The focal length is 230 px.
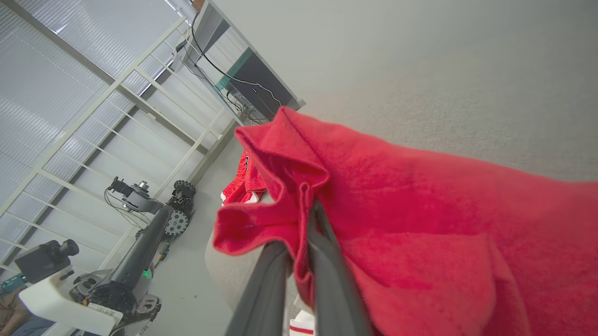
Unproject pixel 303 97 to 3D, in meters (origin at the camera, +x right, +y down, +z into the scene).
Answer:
(0.022, -0.412, 1.056)

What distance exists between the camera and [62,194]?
6.141 ft

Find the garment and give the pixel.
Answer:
(420, 209)

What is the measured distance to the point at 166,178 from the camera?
7.655 feet

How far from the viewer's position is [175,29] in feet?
7.08

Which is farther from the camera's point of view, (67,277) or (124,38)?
(124,38)

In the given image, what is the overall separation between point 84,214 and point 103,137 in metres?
0.70

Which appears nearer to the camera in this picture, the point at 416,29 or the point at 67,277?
the point at 67,277

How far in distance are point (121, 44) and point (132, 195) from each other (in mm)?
1407

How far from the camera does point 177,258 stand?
5.325ft

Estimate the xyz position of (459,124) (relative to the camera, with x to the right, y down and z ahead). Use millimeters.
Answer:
(156, -61, 219)

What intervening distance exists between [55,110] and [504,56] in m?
2.71

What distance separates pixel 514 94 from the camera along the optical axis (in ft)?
0.65

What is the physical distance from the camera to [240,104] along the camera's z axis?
1.87 m

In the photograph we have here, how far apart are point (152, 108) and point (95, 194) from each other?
94.4 cm

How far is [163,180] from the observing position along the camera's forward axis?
2.32m

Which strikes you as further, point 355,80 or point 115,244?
point 115,244

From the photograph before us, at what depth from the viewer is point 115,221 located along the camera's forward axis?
2.10 meters
